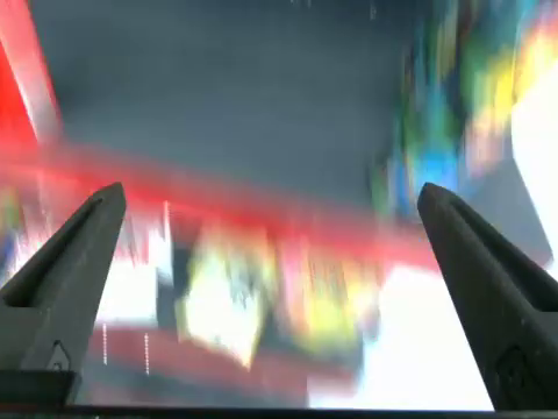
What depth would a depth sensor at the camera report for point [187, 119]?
35.2 centimetres
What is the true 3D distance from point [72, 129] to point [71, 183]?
4.8 centimetres
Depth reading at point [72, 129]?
31.4 centimetres
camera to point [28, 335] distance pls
6.5 centimetres
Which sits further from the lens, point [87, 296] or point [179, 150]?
point [179, 150]
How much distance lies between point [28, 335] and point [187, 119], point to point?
30.9 centimetres
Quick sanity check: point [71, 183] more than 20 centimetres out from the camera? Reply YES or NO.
YES
